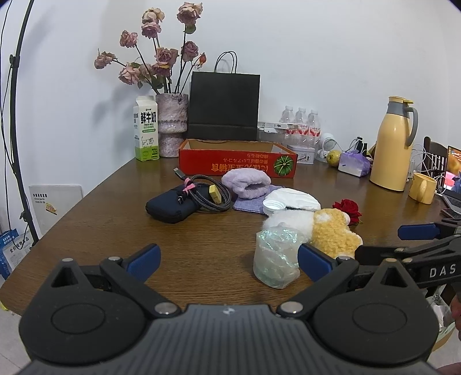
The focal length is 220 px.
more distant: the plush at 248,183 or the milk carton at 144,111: The milk carton
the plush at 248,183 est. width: 0.060 m
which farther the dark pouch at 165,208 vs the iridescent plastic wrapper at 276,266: The dark pouch
